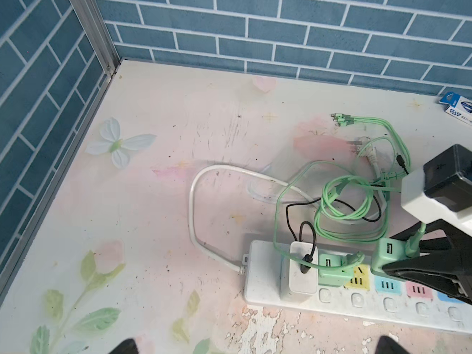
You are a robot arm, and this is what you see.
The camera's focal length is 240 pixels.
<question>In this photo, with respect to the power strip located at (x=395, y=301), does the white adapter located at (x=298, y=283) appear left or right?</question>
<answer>left</answer>
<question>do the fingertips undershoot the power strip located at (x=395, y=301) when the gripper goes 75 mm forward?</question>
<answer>yes</answer>
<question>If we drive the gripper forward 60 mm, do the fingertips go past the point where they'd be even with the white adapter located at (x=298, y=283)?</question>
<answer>no</answer>
